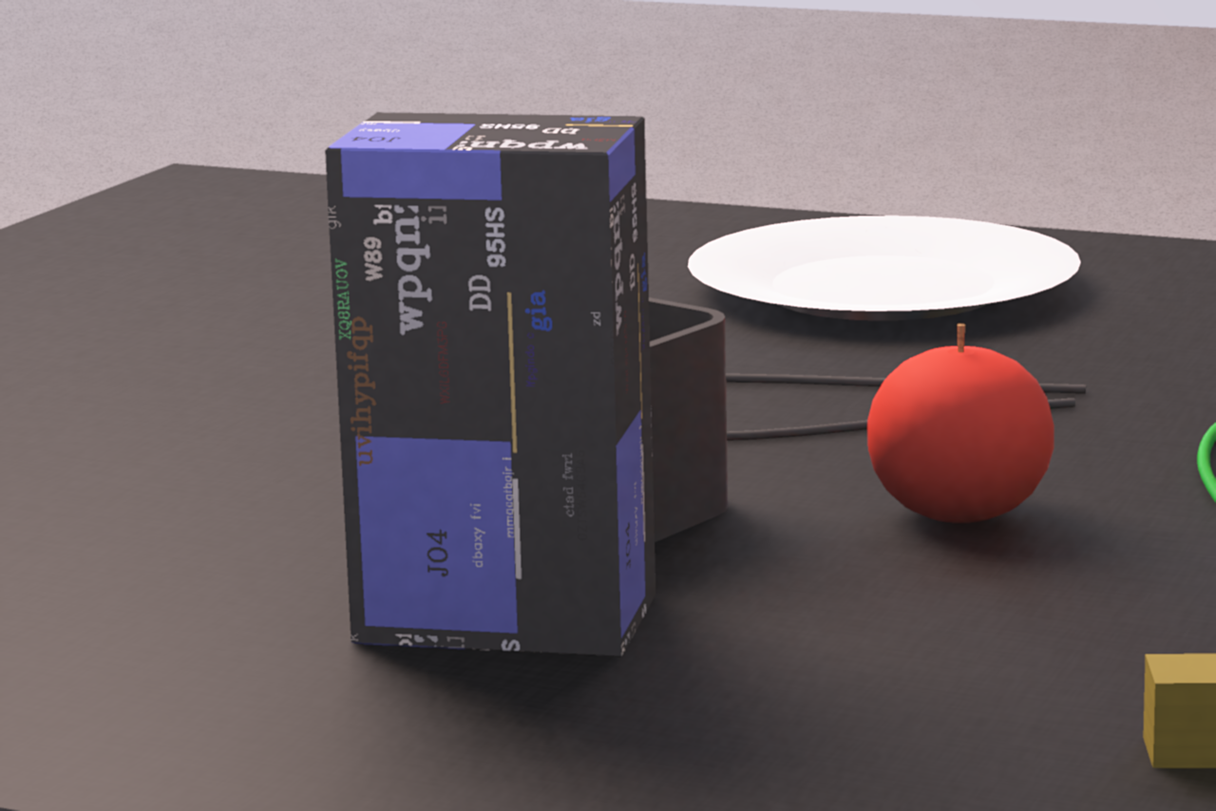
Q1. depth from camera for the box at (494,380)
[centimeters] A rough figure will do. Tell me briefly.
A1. About 100cm.

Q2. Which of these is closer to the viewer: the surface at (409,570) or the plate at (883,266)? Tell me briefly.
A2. The surface at (409,570) is nearer the lens.

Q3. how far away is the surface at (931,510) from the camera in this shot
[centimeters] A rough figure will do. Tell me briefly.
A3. Close to 113cm.

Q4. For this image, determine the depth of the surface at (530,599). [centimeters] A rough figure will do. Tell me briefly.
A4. Around 102cm.

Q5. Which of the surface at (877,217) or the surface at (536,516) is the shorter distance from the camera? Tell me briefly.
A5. The surface at (536,516) is closer.

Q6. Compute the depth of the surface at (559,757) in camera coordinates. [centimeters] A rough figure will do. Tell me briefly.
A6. Roughly 94cm.

